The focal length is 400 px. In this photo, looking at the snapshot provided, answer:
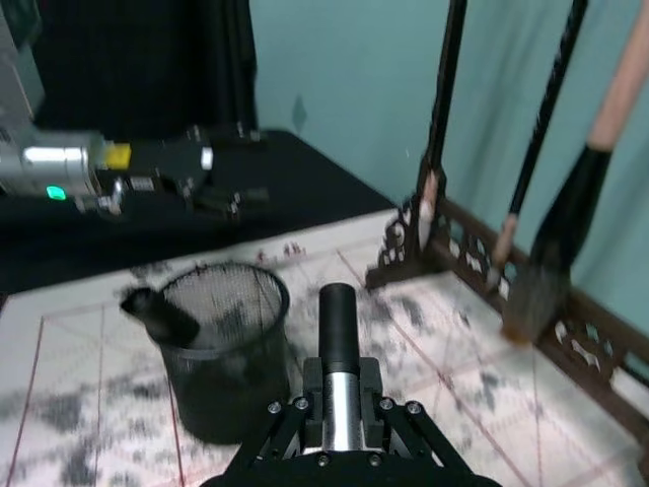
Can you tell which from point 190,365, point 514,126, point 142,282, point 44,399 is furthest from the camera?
point 142,282

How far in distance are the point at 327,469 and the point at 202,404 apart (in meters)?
0.165

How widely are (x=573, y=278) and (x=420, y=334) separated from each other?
0.494ft

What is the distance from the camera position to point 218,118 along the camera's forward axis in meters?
0.988

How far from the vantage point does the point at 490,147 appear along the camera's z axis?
41.3 cm

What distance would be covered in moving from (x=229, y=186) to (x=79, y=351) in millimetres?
332

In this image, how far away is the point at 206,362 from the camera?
222 millimetres

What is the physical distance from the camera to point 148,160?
0.349 metres

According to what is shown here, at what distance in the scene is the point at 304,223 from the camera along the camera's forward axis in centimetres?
51.9

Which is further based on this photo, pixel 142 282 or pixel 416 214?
pixel 142 282

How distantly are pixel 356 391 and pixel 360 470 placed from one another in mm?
48

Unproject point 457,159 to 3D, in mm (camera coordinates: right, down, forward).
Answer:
(156, -96, 457)

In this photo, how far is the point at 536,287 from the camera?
238 millimetres

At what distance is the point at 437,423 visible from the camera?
286 mm

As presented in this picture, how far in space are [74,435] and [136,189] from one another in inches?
7.74

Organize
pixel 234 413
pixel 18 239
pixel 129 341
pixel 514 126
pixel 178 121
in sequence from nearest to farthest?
1. pixel 234 413
2. pixel 129 341
3. pixel 514 126
4. pixel 18 239
5. pixel 178 121

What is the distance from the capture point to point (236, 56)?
3.013 feet

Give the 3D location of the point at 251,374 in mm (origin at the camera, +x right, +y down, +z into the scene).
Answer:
(-43, 80, 242)

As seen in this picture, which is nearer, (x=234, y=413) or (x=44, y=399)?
(x=234, y=413)

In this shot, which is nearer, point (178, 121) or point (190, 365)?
point (190, 365)

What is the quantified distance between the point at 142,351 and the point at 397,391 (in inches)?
8.51

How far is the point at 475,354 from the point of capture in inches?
13.32

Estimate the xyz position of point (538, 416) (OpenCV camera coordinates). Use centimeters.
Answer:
(15.9, 12.6, 28.9)
